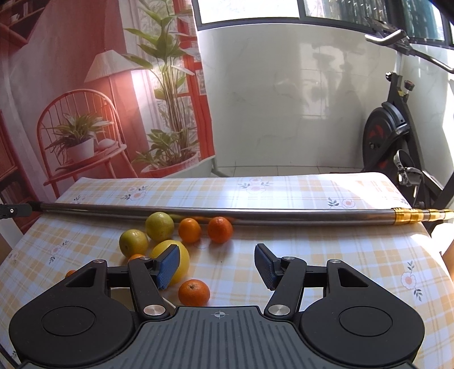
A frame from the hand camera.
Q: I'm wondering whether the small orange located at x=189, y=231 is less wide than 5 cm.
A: yes
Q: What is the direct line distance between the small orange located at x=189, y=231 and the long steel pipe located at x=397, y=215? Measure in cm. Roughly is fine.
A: That's roughly 36 cm.
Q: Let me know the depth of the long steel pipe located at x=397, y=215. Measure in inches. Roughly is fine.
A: 10 in, roughly.
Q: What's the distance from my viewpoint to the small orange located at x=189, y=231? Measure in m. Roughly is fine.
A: 0.32 m.
